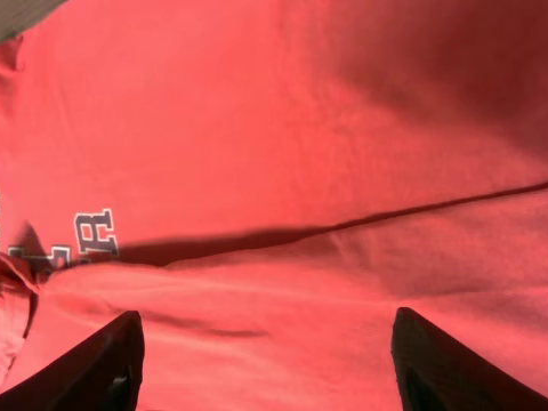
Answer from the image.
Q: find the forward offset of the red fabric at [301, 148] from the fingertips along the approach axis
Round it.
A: Only counting the approach direction, the red fabric at [301, 148] is forward of the fingertip plane by 13 cm.
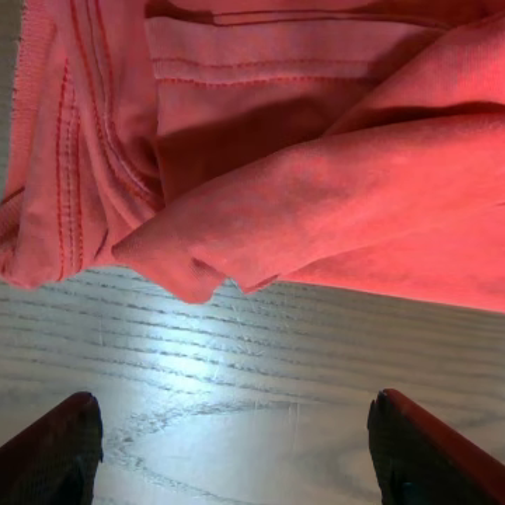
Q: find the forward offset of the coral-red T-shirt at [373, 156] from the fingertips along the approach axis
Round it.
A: Only counting the approach direction, the coral-red T-shirt at [373, 156] is forward of the fingertip plane by 7 cm.
